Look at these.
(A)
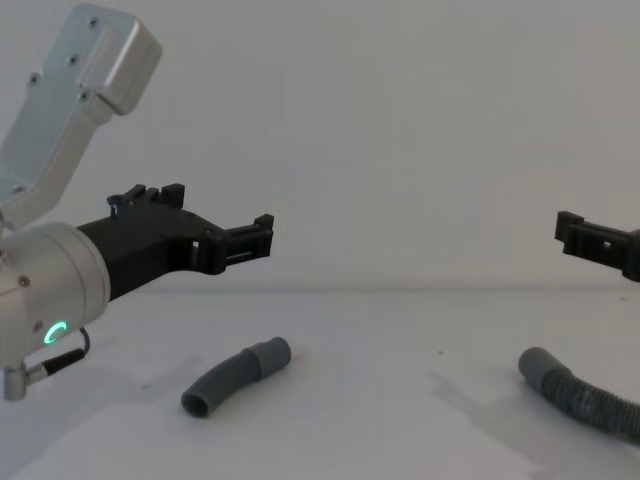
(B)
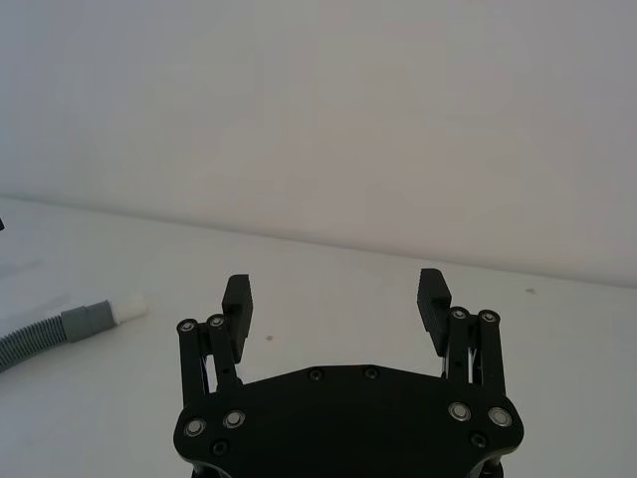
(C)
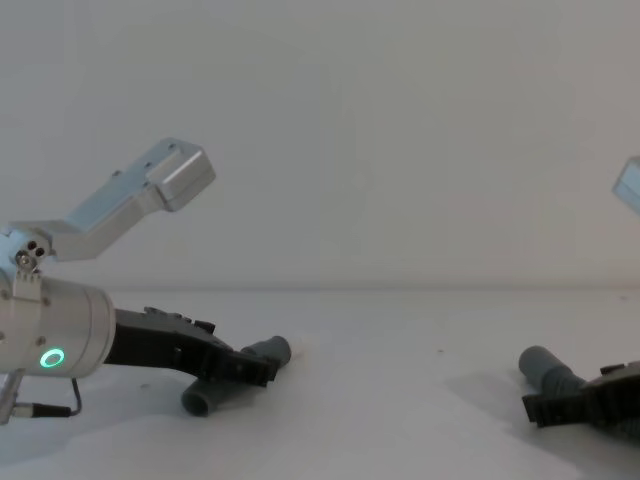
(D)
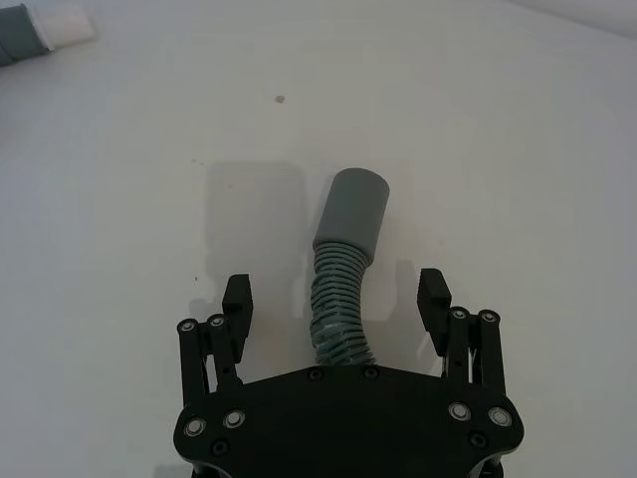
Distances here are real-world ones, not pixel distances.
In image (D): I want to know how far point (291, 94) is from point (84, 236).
~12.7 cm
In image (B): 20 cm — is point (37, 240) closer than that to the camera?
no
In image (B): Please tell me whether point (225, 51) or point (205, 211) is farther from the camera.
Point (205, 211), it's more distant.
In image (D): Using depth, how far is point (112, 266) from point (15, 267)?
Straight line: 4.1 cm.
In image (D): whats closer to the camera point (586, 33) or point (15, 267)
I'd say point (15, 267).
